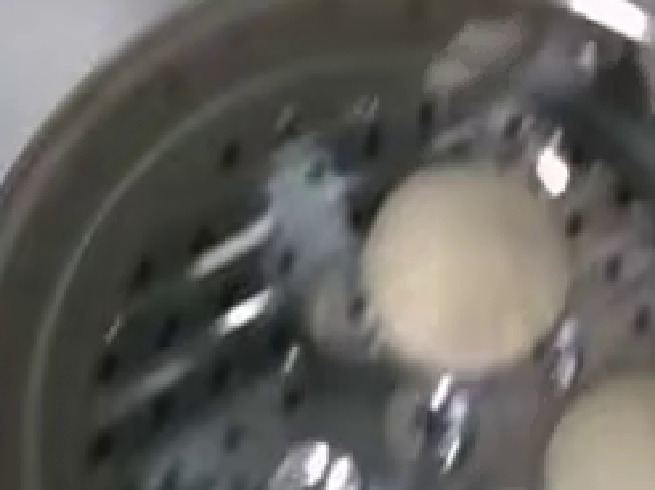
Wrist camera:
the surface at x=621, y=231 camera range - 341 millimeters
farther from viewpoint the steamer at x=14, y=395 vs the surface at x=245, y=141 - the surface at x=245, y=141
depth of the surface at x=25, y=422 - 307 millimeters
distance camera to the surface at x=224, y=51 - 303 millimeters
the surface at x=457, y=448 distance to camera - 323 millimeters
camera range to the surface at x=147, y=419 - 320 millimeters
